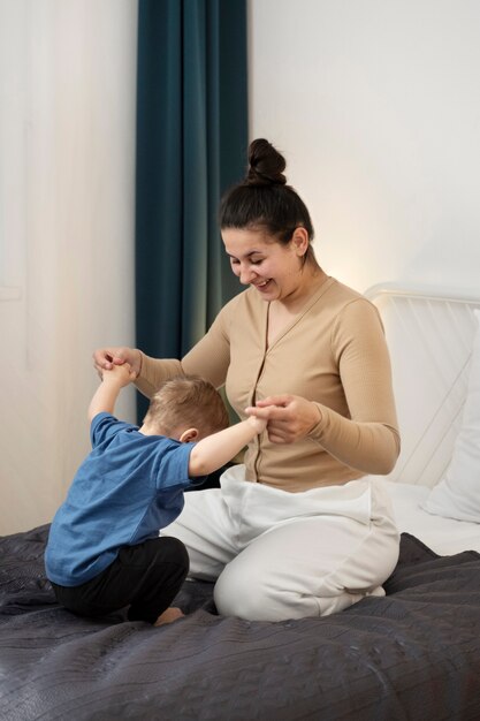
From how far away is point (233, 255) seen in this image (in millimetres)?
2137

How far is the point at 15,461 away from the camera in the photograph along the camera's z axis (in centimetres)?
299

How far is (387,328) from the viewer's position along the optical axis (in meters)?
3.14

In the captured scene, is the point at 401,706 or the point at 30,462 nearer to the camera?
the point at 401,706

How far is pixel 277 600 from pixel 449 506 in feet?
3.02

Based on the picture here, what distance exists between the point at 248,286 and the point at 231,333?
4.23ft

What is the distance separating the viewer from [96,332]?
328 cm

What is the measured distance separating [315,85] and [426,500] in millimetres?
1423

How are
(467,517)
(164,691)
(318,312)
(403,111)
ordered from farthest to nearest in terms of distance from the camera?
(403,111) → (467,517) → (318,312) → (164,691)

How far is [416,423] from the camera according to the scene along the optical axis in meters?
3.04

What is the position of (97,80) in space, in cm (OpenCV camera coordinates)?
(-45, -88, 321)

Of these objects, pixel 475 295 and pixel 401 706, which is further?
pixel 475 295

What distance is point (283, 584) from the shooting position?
1.87m

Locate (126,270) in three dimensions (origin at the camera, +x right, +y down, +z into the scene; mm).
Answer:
(-376, -298, 3385)

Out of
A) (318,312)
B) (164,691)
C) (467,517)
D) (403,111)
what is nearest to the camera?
(164,691)

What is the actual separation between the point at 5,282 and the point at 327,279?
1125mm

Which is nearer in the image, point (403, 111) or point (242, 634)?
point (242, 634)

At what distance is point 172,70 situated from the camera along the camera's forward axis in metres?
3.31

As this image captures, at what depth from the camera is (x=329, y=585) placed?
188 cm

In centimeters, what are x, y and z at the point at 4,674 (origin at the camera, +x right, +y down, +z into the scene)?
(-35, 47, 153)

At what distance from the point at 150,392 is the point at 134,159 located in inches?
48.7

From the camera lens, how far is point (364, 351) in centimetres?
203

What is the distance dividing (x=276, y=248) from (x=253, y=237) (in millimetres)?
52
